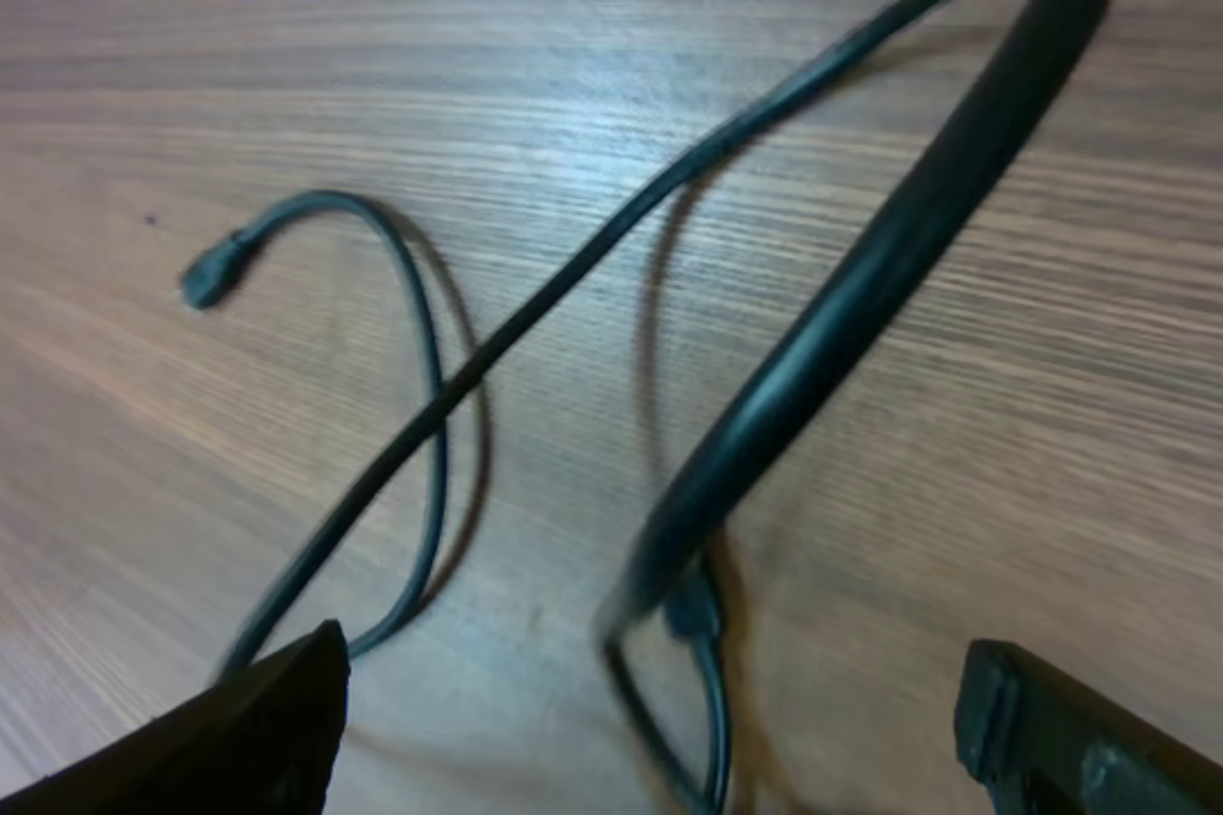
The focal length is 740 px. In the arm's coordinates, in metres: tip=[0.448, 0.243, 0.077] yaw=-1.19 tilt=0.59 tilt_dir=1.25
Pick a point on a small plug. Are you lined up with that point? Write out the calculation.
Small plug: pixel (214, 272)
Spot straight below the gripper: (828, 540)
Gap right in the image ≈ -0.232 m
Gap up in the image ≈ 0.071 m
Image right, in the arm's axes = (cos(yaw), sin(yaw)) = (cos(-1.19), sin(-1.19)) = (0.372, -0.928)
Image up, in the arm's axes = (-sin(yaw), cos(yaw)) = (0.928, 0.372)
Move = gap right × image right + gap up × image up = -0.232 × (0.372, -0.928) + 0.071 × (0.928, 0.372) = (-0.020, 0.242) m
Goal = tip + move = (0.448, 0.243) + (-0.020, 0.242) = (0.428, 0.485) m
Length of the move = √((-0.020)² + 0.242²) = 0.243 m
Lined up (within 0.02 m)? 0.243 ≥ 0.02, so no
